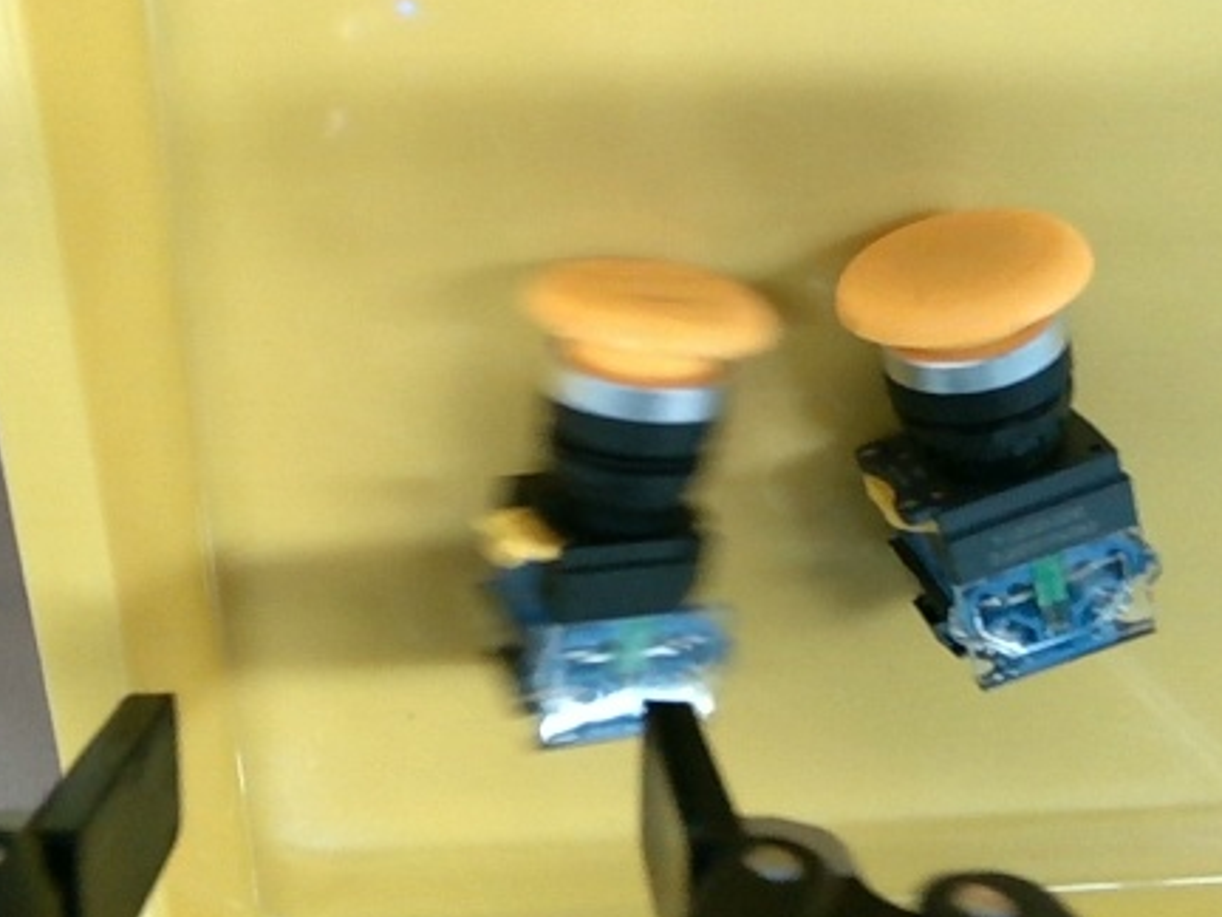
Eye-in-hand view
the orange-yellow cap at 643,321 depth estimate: 18.6 centimetres
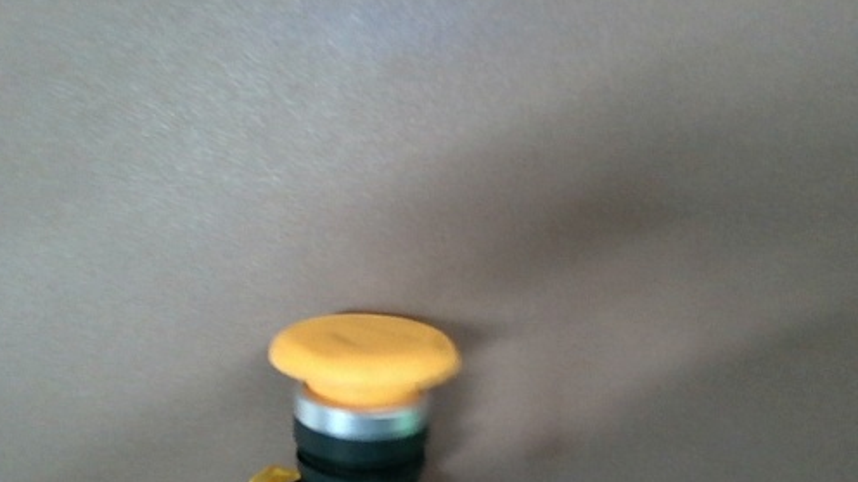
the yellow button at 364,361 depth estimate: 14.1 centimetres
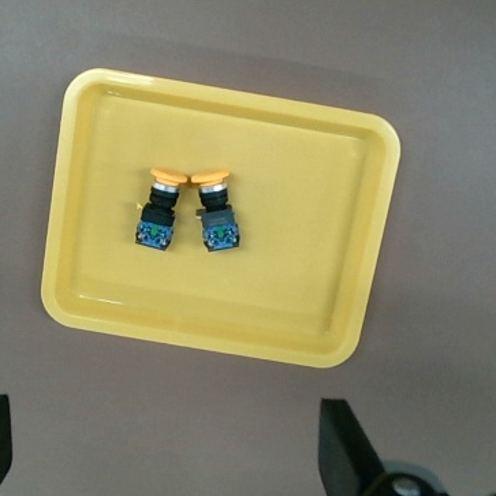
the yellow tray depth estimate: 57.4 centimetres
